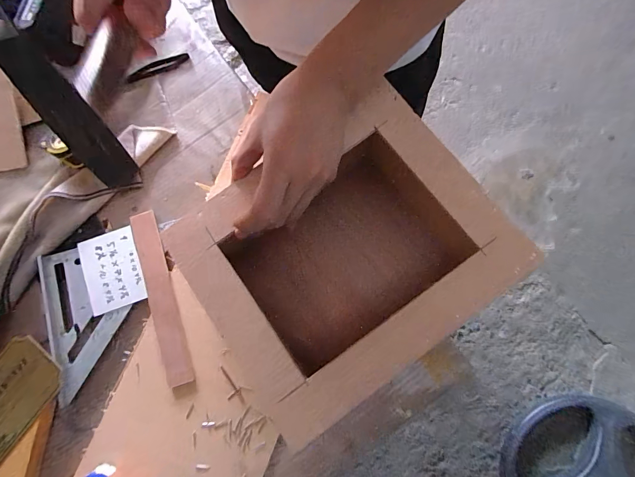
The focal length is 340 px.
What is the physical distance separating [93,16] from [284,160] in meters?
0.144

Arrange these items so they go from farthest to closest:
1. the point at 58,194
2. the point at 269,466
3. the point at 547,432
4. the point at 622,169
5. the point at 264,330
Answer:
the point at 622,169 → the point at 547,432 → the point at 58,194 → the point at 269,466 → the point at 264,330

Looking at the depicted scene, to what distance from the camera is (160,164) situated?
1.531ft

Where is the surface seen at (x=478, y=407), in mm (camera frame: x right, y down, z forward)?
(512, 537, 1092)

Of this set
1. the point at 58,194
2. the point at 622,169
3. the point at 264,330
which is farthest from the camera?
the point at 622,169

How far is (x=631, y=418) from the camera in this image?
41.31 inches

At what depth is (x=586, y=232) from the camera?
1164 millimetres

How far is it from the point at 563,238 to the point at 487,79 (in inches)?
24.75

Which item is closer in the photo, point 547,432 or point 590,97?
point 547,432

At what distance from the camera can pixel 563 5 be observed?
132.9 cm

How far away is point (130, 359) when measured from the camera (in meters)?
0.412

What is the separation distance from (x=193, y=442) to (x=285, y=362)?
20.4 centimetres

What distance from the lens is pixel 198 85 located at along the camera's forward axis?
0.481 meters

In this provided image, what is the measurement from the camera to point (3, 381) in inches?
15.71

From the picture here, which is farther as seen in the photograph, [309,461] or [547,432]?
[547,432]

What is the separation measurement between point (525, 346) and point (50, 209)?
1.258 metres

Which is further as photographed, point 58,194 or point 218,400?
point 58,194

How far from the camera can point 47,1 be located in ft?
1.461

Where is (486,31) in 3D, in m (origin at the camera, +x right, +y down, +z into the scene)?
(0.630, -0.774, 1.281)

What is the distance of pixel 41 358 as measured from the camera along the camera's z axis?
40.0cm

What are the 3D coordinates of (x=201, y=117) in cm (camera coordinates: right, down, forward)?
(-16.0, -16.7, 47.1)

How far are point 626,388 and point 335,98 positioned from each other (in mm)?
1368

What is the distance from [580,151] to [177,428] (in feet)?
4.776
